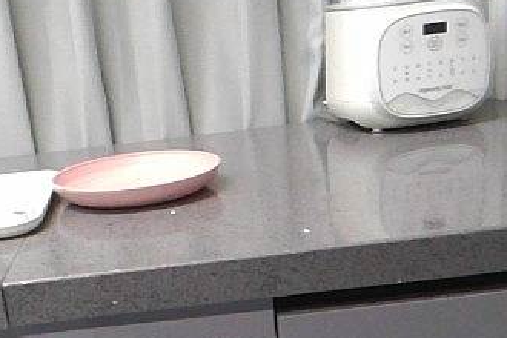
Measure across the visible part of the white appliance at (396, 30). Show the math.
Actual size ≈ 21.1 cm
Endpoints: (326, 30), (487, 30)
Size in pixels = 487 - 326 = 161 px
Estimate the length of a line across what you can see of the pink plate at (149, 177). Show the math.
Actual size ≈ 18.8 cm
Endpoints: (54, 187), (217, 171)
Size in pixels = sqrt((217 - 54)^2 + (187 - 171)^2) = 164 px
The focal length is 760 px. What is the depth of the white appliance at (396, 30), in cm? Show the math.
Depth = focal length * actual size / size in pixels = 760 * 21.1 / 161 = 99.6 cm
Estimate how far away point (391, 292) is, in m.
0.686
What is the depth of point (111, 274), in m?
0.655
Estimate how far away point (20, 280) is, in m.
0.660
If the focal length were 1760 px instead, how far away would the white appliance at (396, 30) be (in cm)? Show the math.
Depth = focal length * actual size / size in pixels = 1760 * 21.1 / 161 = 230.7 cm
